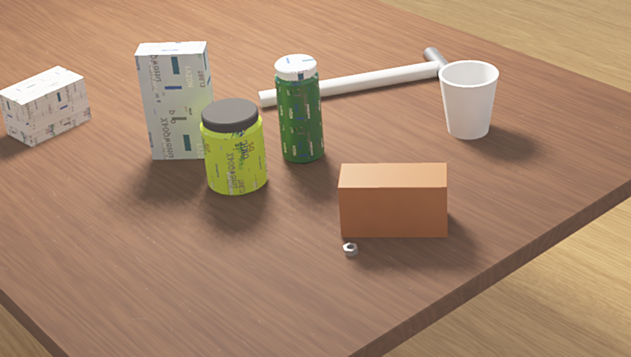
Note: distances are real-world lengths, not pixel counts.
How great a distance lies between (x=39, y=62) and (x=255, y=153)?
24.97 inches

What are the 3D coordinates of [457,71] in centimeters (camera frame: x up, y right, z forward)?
(15.7, 20.9, 155.0)

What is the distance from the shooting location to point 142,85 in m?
1.485

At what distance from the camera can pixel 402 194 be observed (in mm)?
1302

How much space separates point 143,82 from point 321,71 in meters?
0.377

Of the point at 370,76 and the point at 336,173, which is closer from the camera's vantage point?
the point at 336,173

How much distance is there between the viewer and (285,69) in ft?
4.714

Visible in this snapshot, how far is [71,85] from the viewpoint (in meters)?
1.626

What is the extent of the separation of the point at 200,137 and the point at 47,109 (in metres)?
0.260

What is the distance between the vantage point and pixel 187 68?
1466 mm

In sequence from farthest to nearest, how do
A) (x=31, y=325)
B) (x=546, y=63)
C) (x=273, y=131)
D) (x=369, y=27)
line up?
(x=369, y=27), (x=546, y=63), (x=273, y=131), (x=31, y=325)

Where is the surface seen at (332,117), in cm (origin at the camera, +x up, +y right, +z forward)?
(9.3, 2.7, 162.1)

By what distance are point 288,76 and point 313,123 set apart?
0.080 meters

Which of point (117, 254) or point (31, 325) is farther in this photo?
point (117, 254)

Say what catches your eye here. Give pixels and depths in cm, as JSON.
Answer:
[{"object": "nut", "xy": [350, 249], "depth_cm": 130.8}, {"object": "box", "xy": [174, 97], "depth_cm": 149.1}]

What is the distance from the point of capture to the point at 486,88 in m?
1.485

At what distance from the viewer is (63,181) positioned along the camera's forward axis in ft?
4.967

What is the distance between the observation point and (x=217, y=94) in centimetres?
171.9
